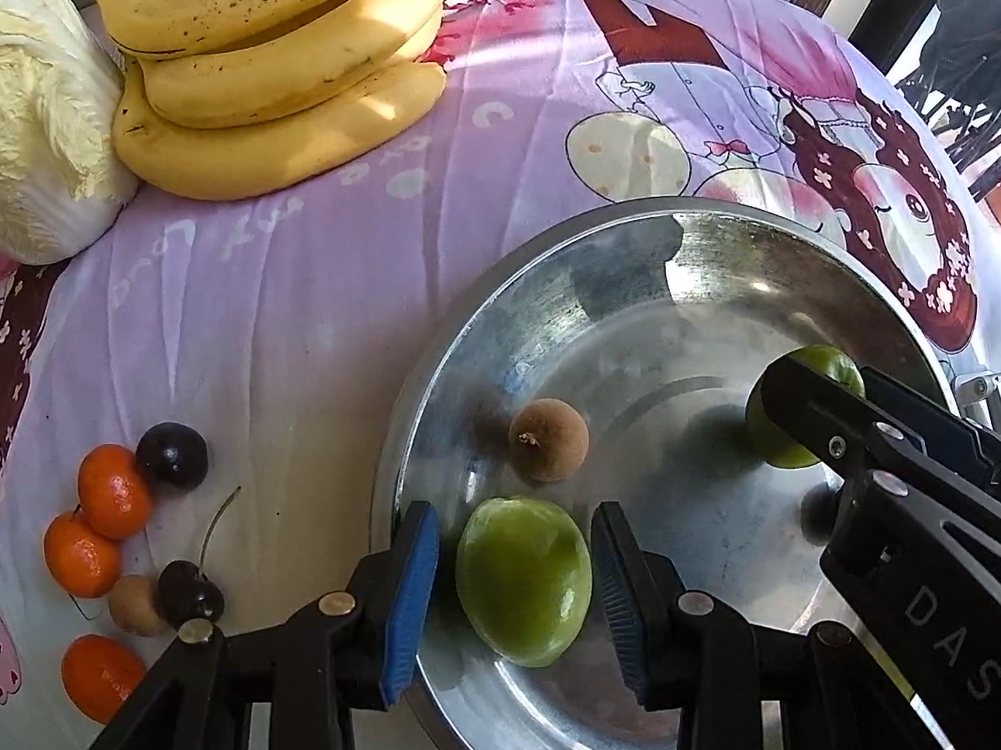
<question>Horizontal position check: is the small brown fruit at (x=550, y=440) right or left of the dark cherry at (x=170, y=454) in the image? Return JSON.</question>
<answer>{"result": "right"}</answer>
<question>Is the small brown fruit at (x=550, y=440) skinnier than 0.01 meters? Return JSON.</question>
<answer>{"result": false}</answer>
